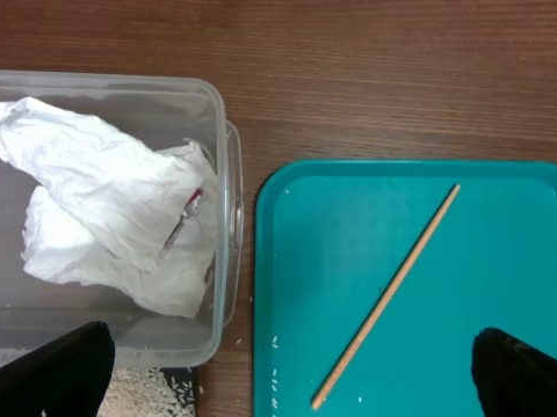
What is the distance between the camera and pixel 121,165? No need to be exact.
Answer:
about 30 cm
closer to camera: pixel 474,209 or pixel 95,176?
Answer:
pixel 95,176
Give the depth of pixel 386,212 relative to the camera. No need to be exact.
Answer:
about 34 cm
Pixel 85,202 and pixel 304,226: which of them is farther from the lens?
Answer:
pixel 304,226
